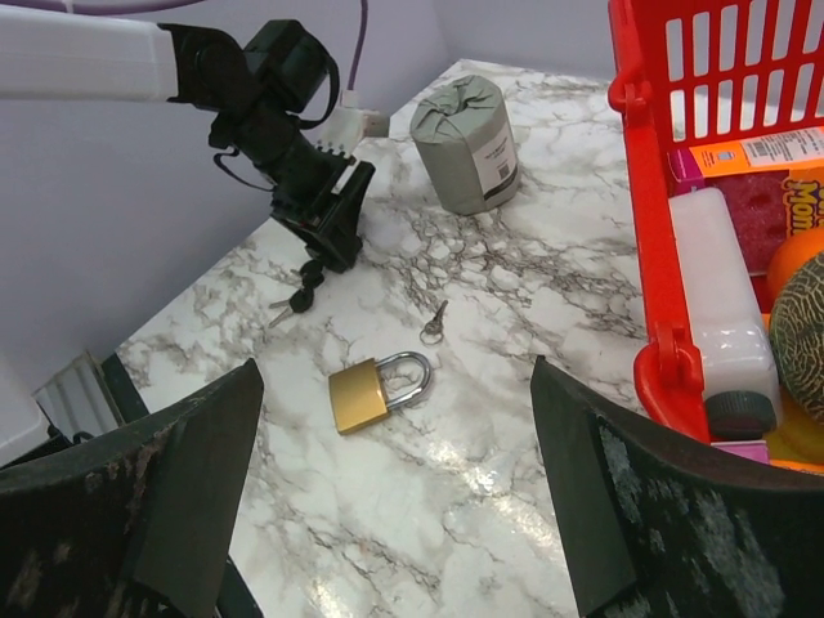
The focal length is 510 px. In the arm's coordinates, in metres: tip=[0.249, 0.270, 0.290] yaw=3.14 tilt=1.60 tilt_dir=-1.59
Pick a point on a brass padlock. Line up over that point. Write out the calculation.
Brass padlock: at (355, 386)
Spot straight below the gripper: (534, 594)
Gap right in the image ≈ -0.135 m
Gap up in the image ≈ 0.186 m
Image right, in the arm's axes = (cos(yaw), sin(yaw)) = (cos(3.14), sin(3.14)) = (-1.000, 0.002)
Image up, in the arm's axes = (-sin(yaw), cos(yaw)) = (-0.002, -1.000)
Move = gap right · image right + gap up · image up = -0.135 · (-1.000, 0.002) + 0.186 · (-0.002, -1.000) = (0.135, -0.186) m
New position = tip + move = (0.249, 0.270) + (0.135, -0.186) = (0.384, 0.084) m
Distance to move = √(0.135² + (-0.186)²) = 0.230 m
Lined up before moving (within 0.02 m)? 0.230 ≥ 0.02, so no
